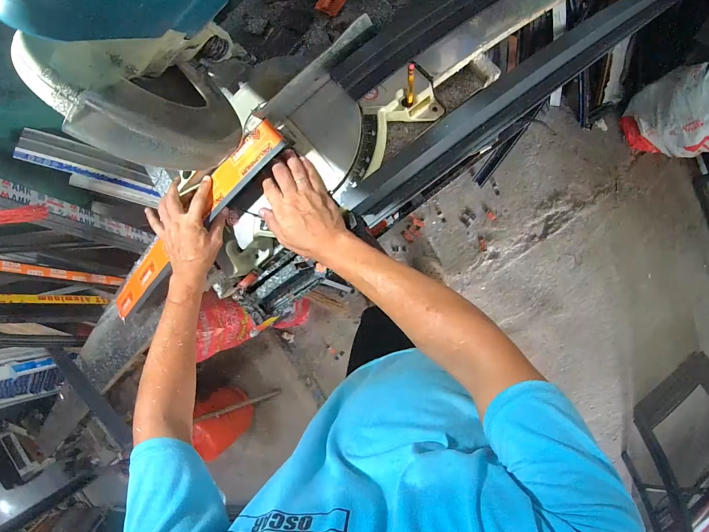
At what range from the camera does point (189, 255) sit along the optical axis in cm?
44.7

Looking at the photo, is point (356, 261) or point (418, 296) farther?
point (356, 261)

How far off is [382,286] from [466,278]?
982 millimetres

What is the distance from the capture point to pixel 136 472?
22.4cm

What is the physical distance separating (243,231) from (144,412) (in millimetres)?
323

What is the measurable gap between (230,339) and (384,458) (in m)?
0.89

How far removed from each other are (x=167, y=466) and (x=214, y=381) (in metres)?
1.15

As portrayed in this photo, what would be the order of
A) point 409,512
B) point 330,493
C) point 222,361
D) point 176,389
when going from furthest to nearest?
point 222,361, point 176,389, point 330,493, point 409,512

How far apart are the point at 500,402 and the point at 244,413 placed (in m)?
1.43

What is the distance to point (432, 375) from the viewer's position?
42.6cm

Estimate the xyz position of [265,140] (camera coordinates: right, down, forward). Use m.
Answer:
(-0.121, -0.181, 0.428)

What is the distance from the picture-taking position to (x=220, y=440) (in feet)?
3.94

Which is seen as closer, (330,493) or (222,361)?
(330,493)

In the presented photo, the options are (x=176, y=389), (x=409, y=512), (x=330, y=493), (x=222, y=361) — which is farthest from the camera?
(x=222, y=361)

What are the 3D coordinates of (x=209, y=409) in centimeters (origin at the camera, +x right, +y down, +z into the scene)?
(-60.9, 62.4, 121.1)

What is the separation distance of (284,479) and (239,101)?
540 millimetres

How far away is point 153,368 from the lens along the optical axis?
0.33m

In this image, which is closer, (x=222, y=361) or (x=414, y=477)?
(x=414, y=477)

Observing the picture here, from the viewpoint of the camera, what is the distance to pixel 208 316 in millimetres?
964

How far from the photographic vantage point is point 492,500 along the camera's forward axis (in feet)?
0.59

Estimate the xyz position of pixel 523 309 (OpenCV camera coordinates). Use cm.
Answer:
(70.7, 16.4, 121.4)

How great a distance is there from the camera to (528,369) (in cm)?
28.7

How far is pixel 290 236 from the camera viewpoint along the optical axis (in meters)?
0.44
